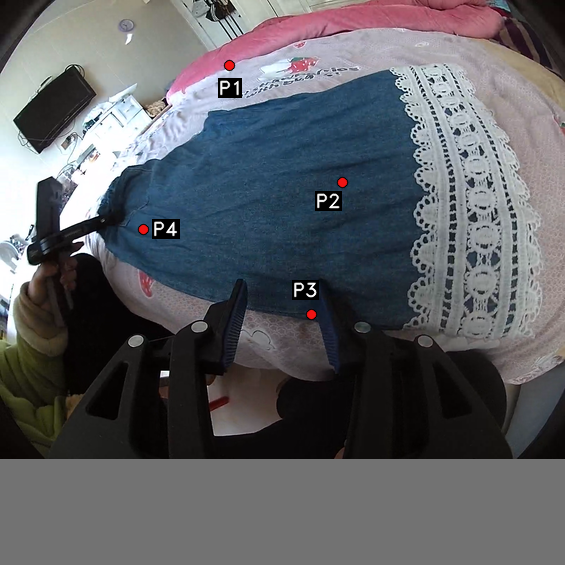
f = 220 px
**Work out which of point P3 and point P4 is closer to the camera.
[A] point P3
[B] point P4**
[A] point P3

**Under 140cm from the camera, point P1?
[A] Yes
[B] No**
[A] Yes

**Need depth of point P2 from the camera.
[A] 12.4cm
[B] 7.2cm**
[A] 12.4cm

